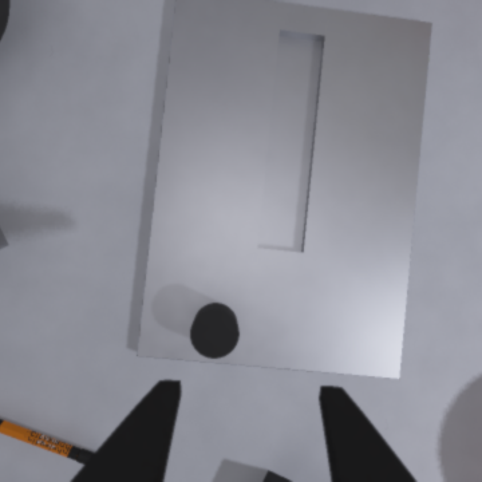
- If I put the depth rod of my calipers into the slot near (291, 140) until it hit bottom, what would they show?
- About 6 mm
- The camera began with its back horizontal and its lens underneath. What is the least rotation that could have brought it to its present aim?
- About 3°
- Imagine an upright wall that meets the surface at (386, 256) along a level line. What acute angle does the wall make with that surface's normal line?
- About 0°
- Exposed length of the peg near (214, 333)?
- About 24 mm
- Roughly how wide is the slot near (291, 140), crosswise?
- About 28 mm
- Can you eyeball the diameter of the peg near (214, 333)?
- About 26 mm
